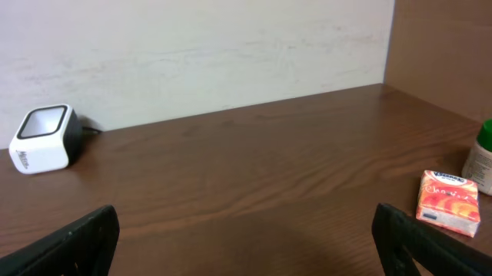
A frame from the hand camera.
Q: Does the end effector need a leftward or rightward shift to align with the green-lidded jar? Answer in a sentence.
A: I'm going with right.
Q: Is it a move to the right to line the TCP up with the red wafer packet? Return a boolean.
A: True
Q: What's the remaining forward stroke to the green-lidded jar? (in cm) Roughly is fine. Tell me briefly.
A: About 20 cm along the axis.
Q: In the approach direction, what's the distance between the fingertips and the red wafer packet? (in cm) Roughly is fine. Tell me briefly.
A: About 16 cm.
